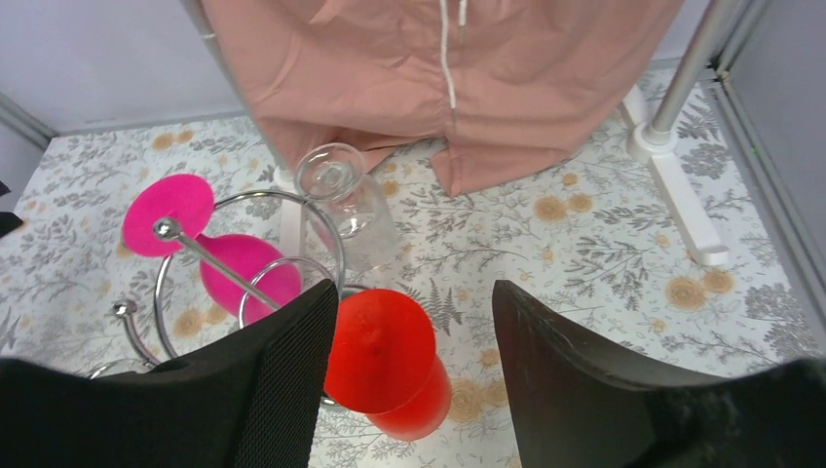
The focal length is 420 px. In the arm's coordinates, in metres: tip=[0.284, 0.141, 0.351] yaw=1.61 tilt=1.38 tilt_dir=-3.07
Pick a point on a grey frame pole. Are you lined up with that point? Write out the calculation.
Grey frame pole: pixel (706, 31)
Going straight down, the gripper lands at: (468, 412)
Offset right in the picture ≈ 0.265 m
Offset up in the picture ≈ 0.324 m
Picture right, in the arm's axes = (cos(yaw), sin(yaw)) = (cos(1.61), sin(1.61)) = (-0.039, 0.999)
Picture up, in the arm's axes = (-sin(yaw), cos(yaw)) = (-0.999, -0.039)
Move = offset right · picture right + offset up · picture up = 0.265 · (-0.039, 0.999) + 0.324 · (-0.999, -0.039) = (-0.334, 0.252) m
Target = tip + move = (0.284, 0.141) + (-0.334, 0.252) = (-0.050, 0.393) m
Length of the move = √((-0.334)² + 0.252²) = 0.418 m
Lined up (within 0.02 m)? 0.418 ≥ 0.02, so no
